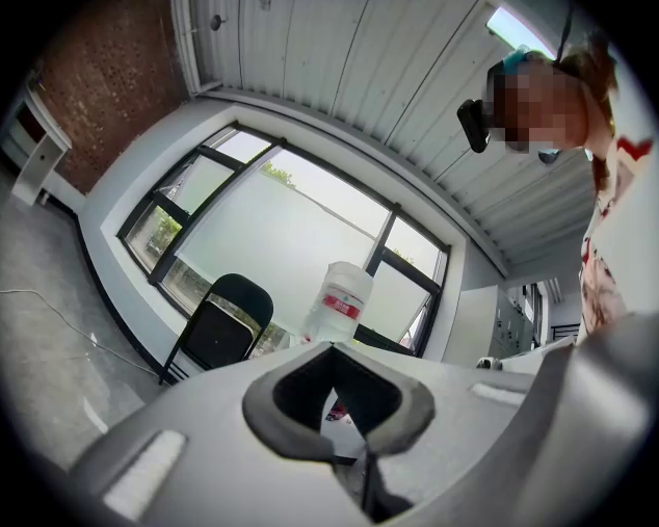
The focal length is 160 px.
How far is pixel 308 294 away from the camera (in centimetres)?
132.1

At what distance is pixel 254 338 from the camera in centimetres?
82.5

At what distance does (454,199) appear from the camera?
59.03 inches

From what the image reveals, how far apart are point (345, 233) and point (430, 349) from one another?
142.6 cm

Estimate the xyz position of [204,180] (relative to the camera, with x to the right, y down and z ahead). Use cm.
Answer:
(-141.6, -94.3, 138.1)

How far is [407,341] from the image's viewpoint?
1509 mm

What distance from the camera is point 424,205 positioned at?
1.513m

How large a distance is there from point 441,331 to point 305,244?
5.099 ft

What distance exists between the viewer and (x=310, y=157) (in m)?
1.657

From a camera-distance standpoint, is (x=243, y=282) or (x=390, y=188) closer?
(x=243, y=282)

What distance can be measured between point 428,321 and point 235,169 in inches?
103.20

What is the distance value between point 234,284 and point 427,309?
1822 mm

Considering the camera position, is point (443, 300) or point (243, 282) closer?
point (243, 282)

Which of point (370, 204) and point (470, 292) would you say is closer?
point (470, 292)

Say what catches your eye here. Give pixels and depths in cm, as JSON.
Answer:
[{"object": "folding chair", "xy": [221, 330], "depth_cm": 79.3}]

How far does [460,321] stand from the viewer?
3.662ft

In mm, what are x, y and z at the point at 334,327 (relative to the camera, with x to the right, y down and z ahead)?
(21, 289, 671)

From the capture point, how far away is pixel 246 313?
2.825ft
